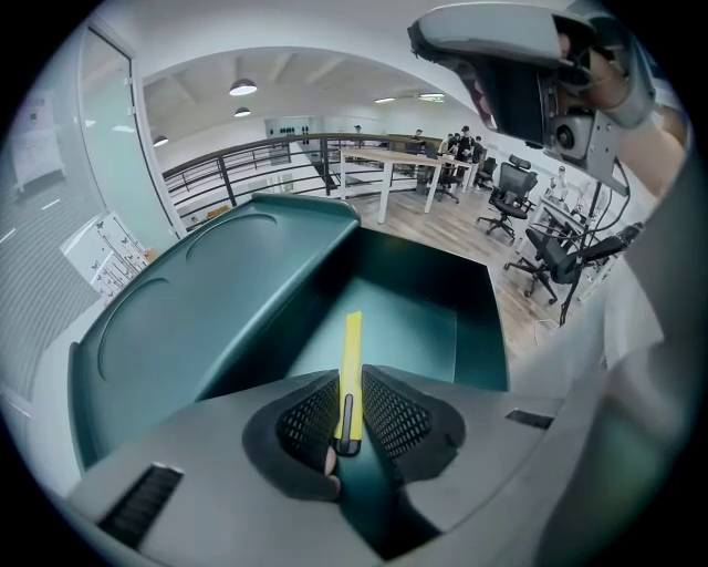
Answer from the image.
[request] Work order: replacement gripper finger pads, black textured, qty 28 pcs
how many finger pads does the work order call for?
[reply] The work order calls for 28 pcs.
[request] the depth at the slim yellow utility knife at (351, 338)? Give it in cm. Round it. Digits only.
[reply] 13
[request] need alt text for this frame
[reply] A gripper with black textured fingers holds a yellow cutter over an open green container in a bright indoor workspace.
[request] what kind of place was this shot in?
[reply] Open-plan office or workshop
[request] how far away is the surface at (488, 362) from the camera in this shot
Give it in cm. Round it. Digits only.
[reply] 8
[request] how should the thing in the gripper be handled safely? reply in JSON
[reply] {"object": "yellow utility knife", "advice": ["keep the blade retracted when not cutting", "hold it firmly by the handle", "keep fingers away from the blade end"]}
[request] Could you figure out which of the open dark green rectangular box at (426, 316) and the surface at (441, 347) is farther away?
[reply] open dark green rectangular box at (426, 316)
